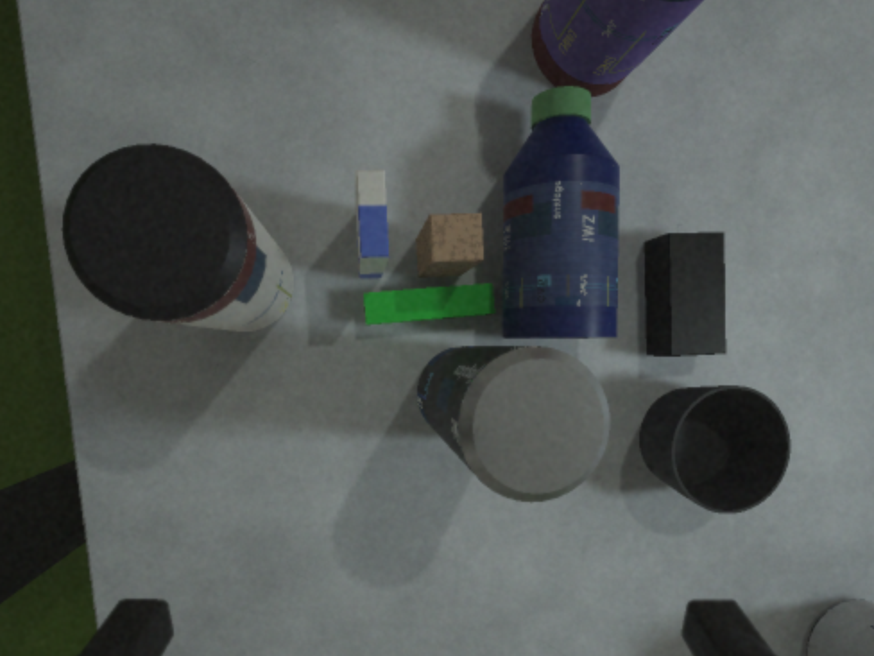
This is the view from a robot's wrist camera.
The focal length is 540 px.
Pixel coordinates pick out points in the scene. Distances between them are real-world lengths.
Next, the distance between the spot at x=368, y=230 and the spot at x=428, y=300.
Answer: 7.1 cm
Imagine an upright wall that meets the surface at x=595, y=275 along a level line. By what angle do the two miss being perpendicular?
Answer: 15°
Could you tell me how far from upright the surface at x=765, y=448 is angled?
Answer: 6°
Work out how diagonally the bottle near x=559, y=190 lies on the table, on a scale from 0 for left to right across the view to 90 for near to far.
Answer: 90°
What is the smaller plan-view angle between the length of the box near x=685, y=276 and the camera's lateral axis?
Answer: 87°
